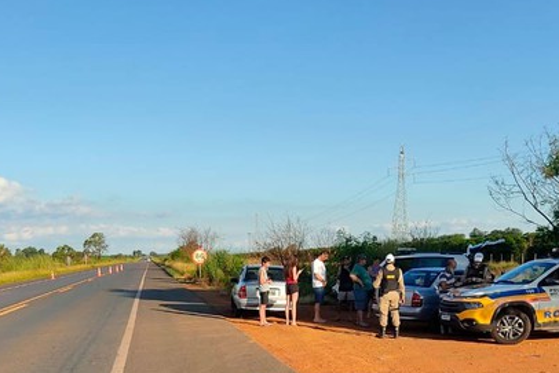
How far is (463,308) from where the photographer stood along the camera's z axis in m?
13.8

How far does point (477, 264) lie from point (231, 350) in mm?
6231

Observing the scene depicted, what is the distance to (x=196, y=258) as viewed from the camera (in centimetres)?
3855

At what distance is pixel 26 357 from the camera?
11957 millimetres

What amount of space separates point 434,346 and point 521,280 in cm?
254

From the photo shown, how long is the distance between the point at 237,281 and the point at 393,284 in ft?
23.0

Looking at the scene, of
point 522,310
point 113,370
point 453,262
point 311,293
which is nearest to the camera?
point 113,370

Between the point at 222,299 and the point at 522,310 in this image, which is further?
the point at 222,299

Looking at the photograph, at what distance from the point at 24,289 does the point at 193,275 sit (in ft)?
43.5

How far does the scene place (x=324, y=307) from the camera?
23012 millimetres

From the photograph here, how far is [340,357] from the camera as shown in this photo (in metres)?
12.1

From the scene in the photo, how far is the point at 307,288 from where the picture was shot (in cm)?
2709

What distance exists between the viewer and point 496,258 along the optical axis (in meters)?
41.2

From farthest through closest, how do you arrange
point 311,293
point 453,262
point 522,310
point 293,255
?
point 293,255 → point 311,293 → point 453,262 → point 522,310

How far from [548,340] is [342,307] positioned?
864cm

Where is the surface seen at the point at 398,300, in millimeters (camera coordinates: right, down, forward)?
(2522, 2426, 14739)

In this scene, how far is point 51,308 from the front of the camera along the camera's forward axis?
23.0 metres

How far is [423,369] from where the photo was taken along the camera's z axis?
10.9 m

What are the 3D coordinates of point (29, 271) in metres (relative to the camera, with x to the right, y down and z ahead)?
(-25.54, 8.72, 70.26)

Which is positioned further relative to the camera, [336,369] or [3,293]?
[3,293]

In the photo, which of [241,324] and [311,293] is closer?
[241,324]

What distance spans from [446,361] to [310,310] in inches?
415

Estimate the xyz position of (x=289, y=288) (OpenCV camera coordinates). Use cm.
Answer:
(26, 257, 1748)
